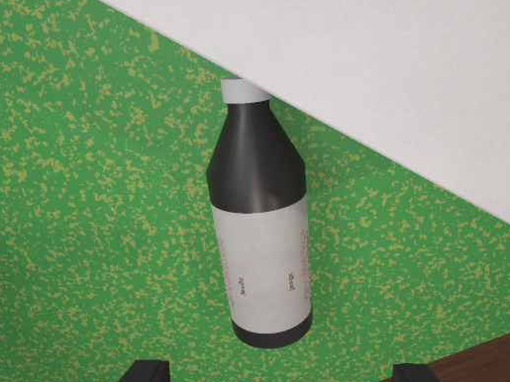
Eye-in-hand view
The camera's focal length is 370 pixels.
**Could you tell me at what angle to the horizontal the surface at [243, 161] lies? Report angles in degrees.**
30

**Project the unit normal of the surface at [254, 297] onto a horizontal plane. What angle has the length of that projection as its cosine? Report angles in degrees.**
77

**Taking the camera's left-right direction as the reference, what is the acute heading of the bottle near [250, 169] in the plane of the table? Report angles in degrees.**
84

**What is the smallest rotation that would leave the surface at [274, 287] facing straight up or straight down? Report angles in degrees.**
13

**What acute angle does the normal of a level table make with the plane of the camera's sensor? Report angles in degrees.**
68

